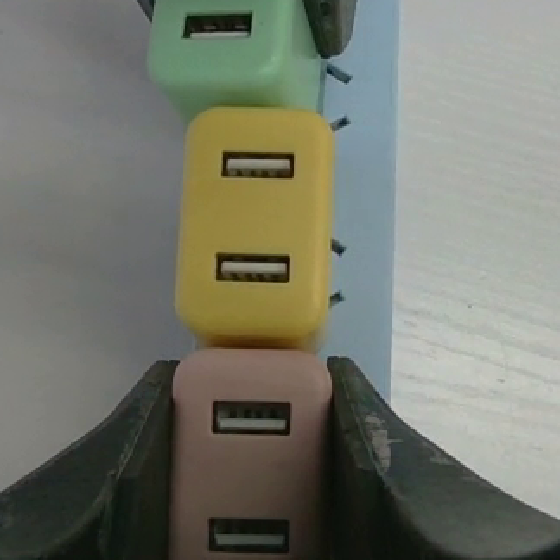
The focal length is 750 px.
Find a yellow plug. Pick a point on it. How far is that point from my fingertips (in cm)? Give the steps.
Where the fingertips would meet: pixel (254, 374), depth ≈ 14.9 cm
Yellow plug: pixel (254, 265), depth ≈ 12.4 cm
Ahead = object depth - fingertip depth = 12.4 - 14.9 = -2.5 cm
Right of the fingertips ≈ 0.0 cm
Down from the fingertips ≈ -2.1 cm
Straight-line distance = √(ahead² + right² + down²) = √((-2.5)² + 0.0² + (-2.1)²) = 3.3 cm
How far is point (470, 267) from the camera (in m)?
0.21
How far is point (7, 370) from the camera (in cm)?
19.9
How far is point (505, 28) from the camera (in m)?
0.23
